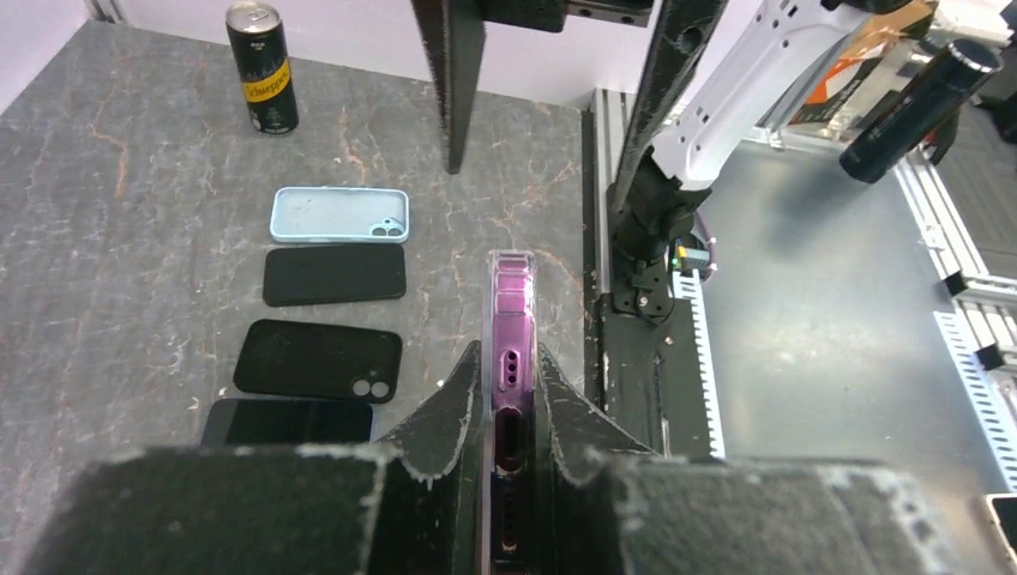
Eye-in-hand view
In the real world, the longest dimension of the light blue case seen at (326, 215) is about 15 cm.
Comparing the black phone case seen at (248, 422) and the light blue case seen at (326, 215), the smaller distance from the camera belongs to the black phone case.
